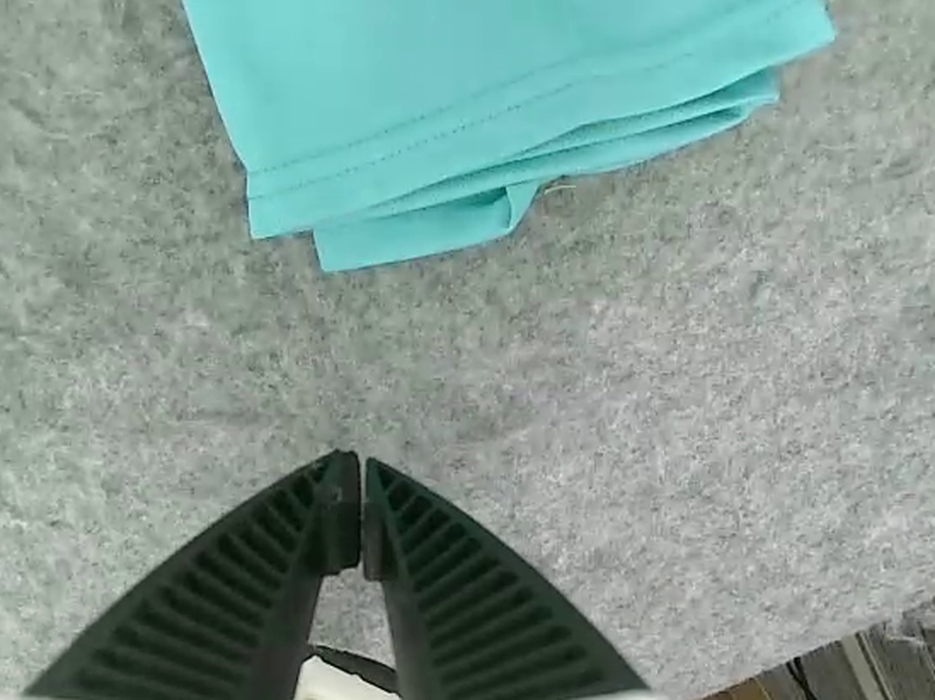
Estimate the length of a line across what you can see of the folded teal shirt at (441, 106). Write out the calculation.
Physical size ≈ 13.8 cm
Endpoints: (217, 106), (758, 106)
Size in pixels = 758 − 217 = 541 px
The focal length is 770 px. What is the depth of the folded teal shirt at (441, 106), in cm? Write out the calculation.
Distance = focal length × physical size ÷ size in pixels = 770 × 13.8 ÷ 541 = 19.6 cm
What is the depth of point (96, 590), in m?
0.264
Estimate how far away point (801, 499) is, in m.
0.258
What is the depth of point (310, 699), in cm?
27.4
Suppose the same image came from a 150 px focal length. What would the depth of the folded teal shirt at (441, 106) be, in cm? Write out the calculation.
Distance = focal length × physical size ÷ size in pixels = 150 × 13.8 ÷ 541 = 3.8 cm
